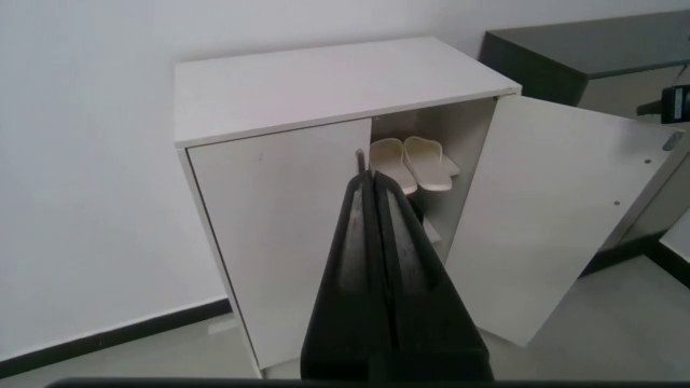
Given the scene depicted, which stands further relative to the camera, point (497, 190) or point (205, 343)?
point (205, 343)

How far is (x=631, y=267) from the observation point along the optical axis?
4.458ft

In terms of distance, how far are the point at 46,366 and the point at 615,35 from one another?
1547 mm

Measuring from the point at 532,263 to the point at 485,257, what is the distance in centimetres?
8.6

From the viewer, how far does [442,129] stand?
730mm

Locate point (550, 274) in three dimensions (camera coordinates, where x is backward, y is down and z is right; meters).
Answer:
(-0.697, 0.147, 0.406)

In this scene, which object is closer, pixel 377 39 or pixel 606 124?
pixel 606 124

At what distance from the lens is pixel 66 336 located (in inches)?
34.68

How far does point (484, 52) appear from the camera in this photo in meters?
0.76

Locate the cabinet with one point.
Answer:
[322, 87]

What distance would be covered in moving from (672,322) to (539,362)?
22.47 inches

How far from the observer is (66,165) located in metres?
0.62

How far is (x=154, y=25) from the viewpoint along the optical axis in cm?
53.8

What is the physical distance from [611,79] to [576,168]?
0.18 meters

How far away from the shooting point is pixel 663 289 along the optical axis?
1316 millimetres

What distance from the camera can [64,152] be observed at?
607mm

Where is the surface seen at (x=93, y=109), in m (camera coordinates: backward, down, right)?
(-0.581, -0.149, -0.414)

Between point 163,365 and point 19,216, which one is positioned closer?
point 19,216
